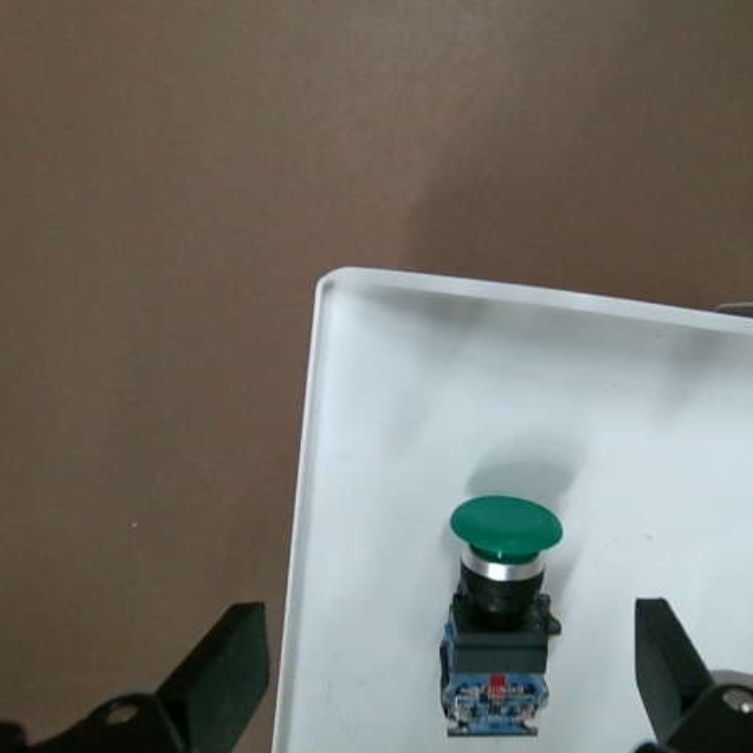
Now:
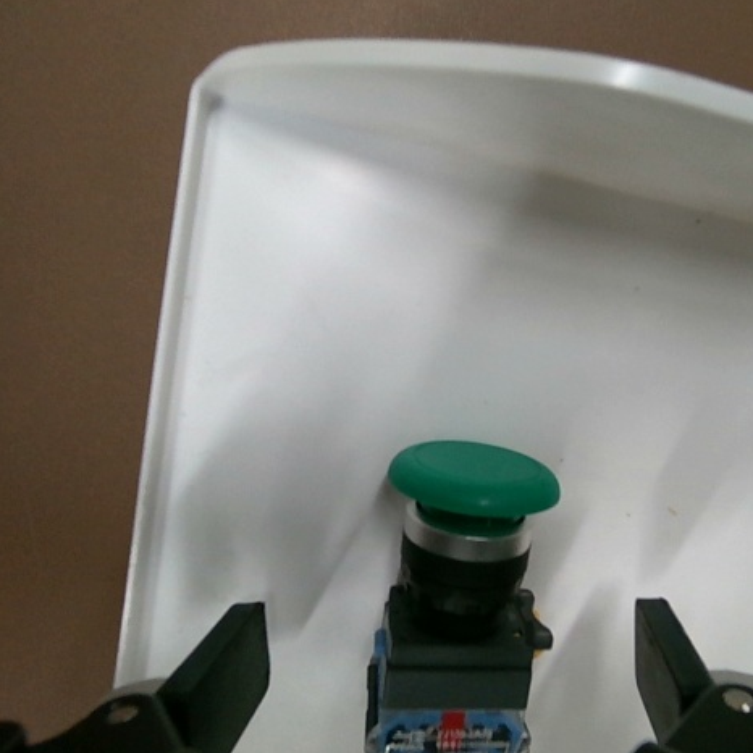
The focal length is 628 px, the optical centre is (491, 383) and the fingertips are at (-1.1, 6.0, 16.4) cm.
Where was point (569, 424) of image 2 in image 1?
[573, 480]
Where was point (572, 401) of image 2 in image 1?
[574, 465]
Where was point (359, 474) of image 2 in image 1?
[432, 520]
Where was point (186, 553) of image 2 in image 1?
[322, 574]
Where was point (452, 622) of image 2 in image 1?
[494, 618]
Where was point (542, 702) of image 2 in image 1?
[557, 668]
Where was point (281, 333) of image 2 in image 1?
[378, 431]
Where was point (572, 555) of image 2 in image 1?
[578, 568]
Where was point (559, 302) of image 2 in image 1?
[563, 400]
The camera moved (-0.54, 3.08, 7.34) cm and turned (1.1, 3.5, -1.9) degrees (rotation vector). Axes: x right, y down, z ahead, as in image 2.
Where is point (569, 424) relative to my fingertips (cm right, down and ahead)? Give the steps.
In image 1: (573, 480)
Lens distortion: small
Corrected for the turn = (573, 480) rotated by (-1.1, -3.5, 1.9) degrees = (531, 494)
Disparity in y = 494 − 424 = 70 px
Pixels from centre = 494 − 383 = 111 px
Depth = (focal length × move down − pixels from centre × move ahead) / disparity = (628 × 3.08 − 111 × 7.34) / 70 = (1934.24 − 814.74) / 70 = 1119.5 / 70 = 16.0 cm
Right of the camera = (x − centre x) × depth / focal length = (569 − 491) × 16.0 / 628 = 2.0 cm
Down from the camera = (y − centre y) × depth / focal length = (424 − 383) × 16.0 / 628 = 1.0 cm
From the fingertips = (right, down, depth) − fingertips = (2.0, 1.0, 16.0) − (-1.1, 6.0, 16.4) = (3.1, -5.0, -0.4) cm
Between the fingers? no
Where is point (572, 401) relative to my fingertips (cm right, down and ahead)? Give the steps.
In image 1: (574, 465)
Lens distortion: small
Corrected for the turn = (574, 465) rotated by (-1.1, -3.5, 1.9) degrees = (532, 479)
Disparity in y = 479 − 401 = 78 px
Pixels from centre = 479 − 383 = 96 px
Depth = (focal length × move down − pixels from centre × move ahead) / disparity = (628 × 3.08 − 96 × 7.34) / 78 = (1934.24 − 704.64) / 78 = 1229.6 / 78 = 15.8 cm
Right of the camera = (x − centre x) × depth / focal length = (572 − 491) × 15.8 / 628 = 2.0 cm
Down from the camera = (y − centre y) × depth / focal length = (401 − 383) × 15.8 / 628 = 0.5 cm
From the fingertips = (right, down, depth) − fingertips = (2.0, 0.5, 15.8) − (-1.1, 6.0, 16.4) = (3.1, -5.5, -0.6) cm
Between the fingers? no
